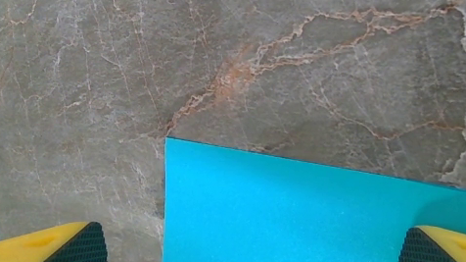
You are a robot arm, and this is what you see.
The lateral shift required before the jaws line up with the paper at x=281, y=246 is 8 millimetres to the right.
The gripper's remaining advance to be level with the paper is 12 millimetres.
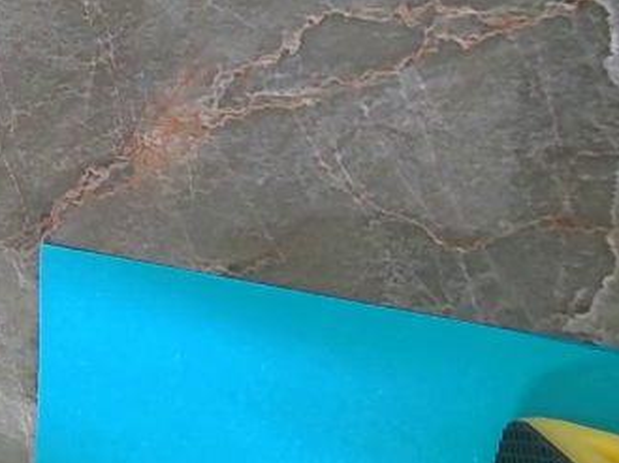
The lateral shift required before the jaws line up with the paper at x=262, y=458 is 8 millimetres to the right.
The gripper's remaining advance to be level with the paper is 12 millimetres.
